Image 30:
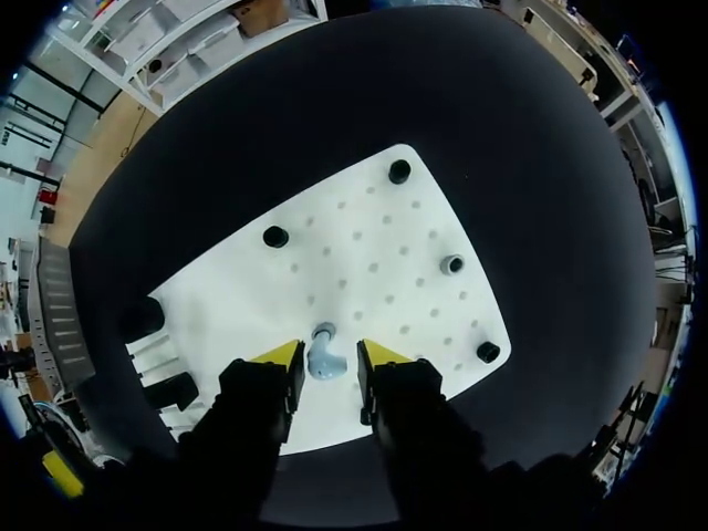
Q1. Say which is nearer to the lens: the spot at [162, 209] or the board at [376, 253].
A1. The board at [376, 253]

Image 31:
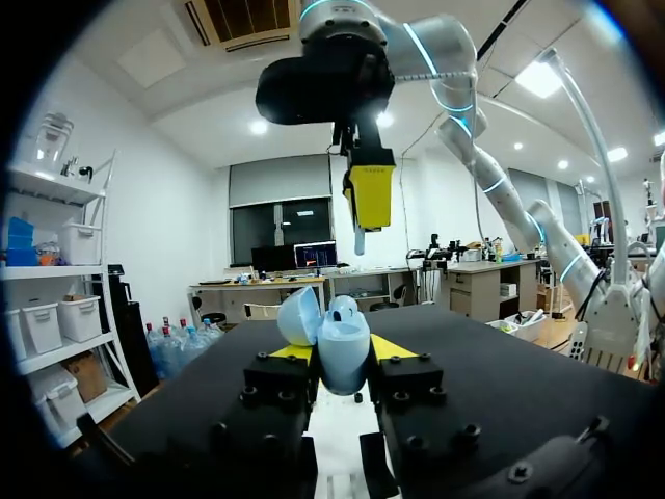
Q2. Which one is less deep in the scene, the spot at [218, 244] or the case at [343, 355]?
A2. The case at [343, 355]

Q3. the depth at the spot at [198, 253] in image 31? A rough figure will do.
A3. 2429 millimetres

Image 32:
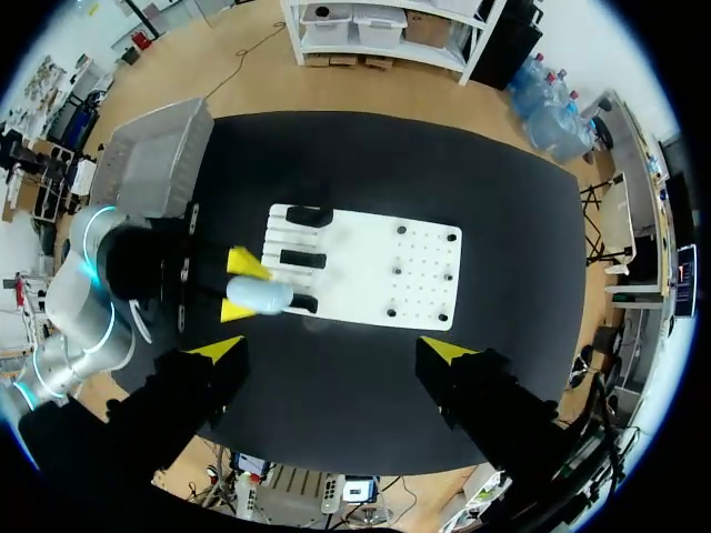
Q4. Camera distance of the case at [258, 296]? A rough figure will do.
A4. 167 millimetres

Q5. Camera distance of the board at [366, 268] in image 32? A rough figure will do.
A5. 330 millimetres

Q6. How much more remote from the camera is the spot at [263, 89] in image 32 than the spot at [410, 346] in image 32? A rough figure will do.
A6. 881 millimetres

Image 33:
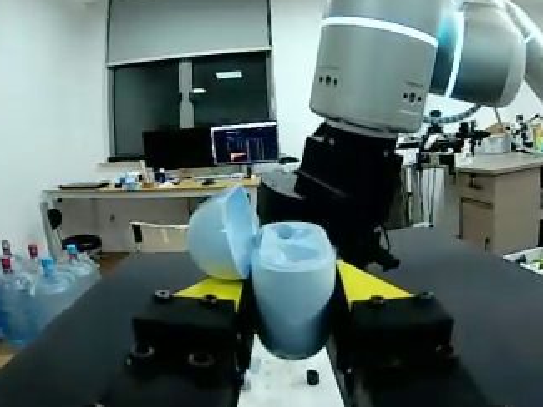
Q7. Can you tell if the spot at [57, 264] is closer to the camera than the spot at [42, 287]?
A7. Nope

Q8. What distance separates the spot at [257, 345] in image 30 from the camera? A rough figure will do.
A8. 132 millimetres

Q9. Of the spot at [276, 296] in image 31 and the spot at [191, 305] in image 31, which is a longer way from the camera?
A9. The spot at [276, 296] in image 31

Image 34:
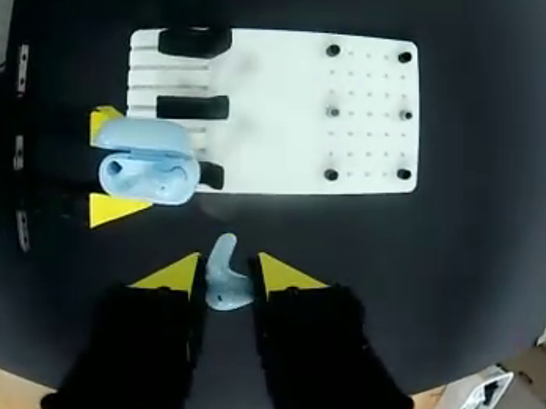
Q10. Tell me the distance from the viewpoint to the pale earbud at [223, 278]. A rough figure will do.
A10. 103 millimetres

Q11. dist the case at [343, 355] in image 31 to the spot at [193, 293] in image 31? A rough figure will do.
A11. 2821 millimetres

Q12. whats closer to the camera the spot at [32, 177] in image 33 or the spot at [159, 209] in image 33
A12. The spot at [32, 177] in image 33

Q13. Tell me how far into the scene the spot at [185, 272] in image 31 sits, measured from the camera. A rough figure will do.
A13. 2095 millimetres

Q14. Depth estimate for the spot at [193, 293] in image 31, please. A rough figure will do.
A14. 2198 millimetres

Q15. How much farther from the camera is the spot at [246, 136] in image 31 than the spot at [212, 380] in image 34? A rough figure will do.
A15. 1799 millimetres

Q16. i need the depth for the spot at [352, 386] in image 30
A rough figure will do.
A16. 124 millimetres

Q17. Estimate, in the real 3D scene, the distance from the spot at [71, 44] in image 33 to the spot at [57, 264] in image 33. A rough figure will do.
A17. 2080 millimetres

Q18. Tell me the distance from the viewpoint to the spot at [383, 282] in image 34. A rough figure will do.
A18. 361 millimetres

